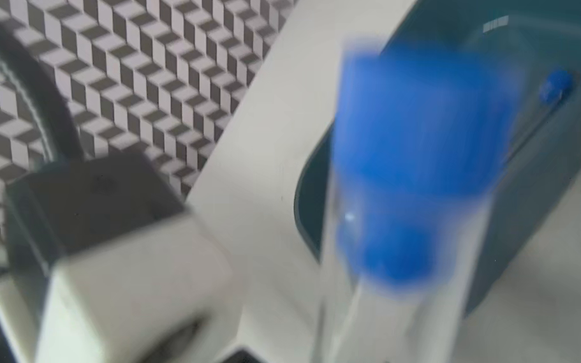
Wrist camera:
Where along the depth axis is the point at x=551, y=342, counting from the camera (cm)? 23.8 centimetres.
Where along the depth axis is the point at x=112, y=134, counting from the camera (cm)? 58.6 centimetres.
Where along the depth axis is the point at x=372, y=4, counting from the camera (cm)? 48.4 centimetres.
